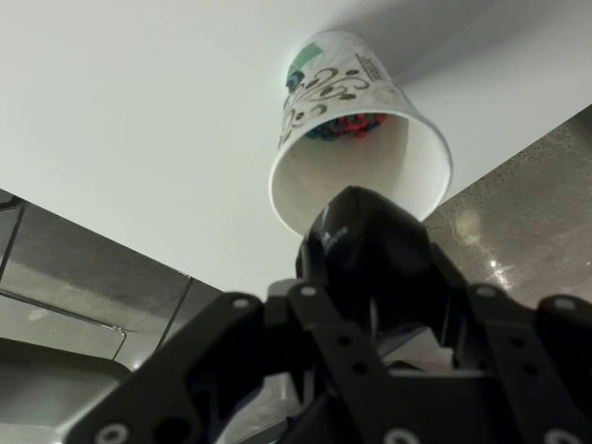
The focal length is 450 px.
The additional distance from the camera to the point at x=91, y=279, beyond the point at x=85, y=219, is 1.321 meters.
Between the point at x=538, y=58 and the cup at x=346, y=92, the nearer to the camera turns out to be the cup at x=346, y=92.
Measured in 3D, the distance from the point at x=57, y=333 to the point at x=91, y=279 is 0.468 meters.
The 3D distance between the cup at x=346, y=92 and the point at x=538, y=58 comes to 0.173 meters.
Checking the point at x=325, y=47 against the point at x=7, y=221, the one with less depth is the point at x=325, y=47.
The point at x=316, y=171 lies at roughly 0.285 meters from the camera.
